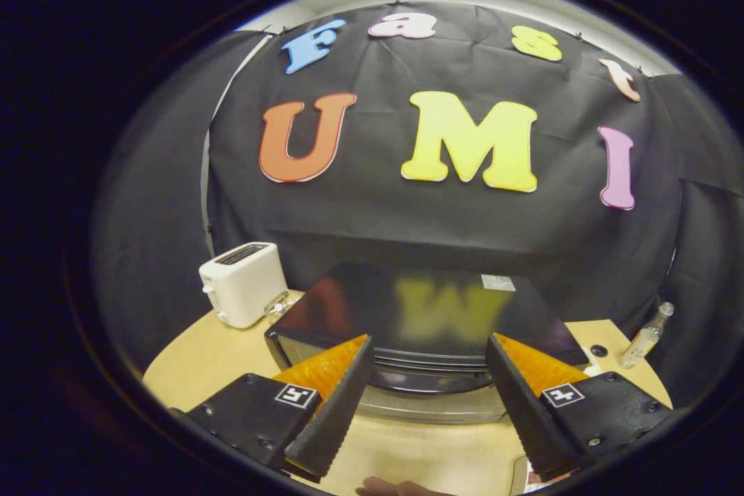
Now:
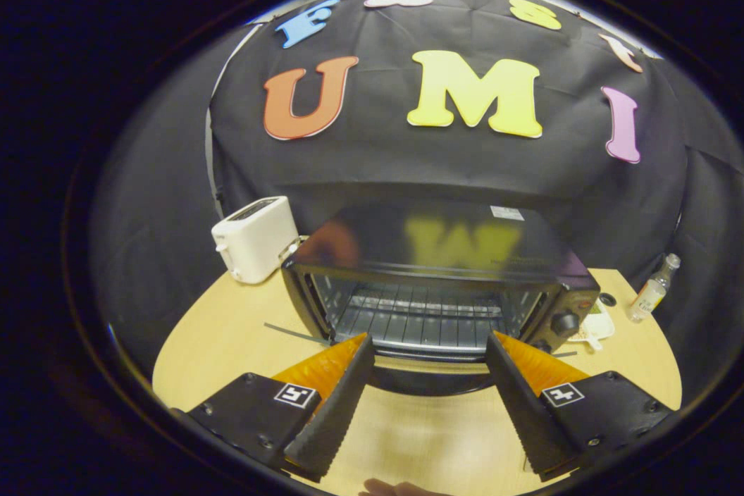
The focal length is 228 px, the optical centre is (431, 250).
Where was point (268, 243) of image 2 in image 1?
[255, 291]
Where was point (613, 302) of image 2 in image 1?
[604, 352]
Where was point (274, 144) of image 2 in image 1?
[268, 184]
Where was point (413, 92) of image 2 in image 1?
[408, 140]
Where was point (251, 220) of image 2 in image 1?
[239, 266]
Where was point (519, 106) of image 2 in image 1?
[515, 158]
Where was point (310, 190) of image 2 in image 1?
[301, 239]
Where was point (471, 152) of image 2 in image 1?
[464, 209]
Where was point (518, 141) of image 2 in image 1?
[512, 196]
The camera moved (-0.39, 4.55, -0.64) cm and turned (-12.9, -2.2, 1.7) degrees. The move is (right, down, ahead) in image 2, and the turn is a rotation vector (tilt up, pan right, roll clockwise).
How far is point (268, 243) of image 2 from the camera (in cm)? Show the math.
Match in image 1: (255, 291)
Lens distortion: too large to triangulate
Depth: about 45.1 cm
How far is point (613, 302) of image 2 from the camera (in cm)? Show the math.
Match in image 1: (604, 352)
Lens distortion: too large to triangulate
Depth: about 42.1 cm
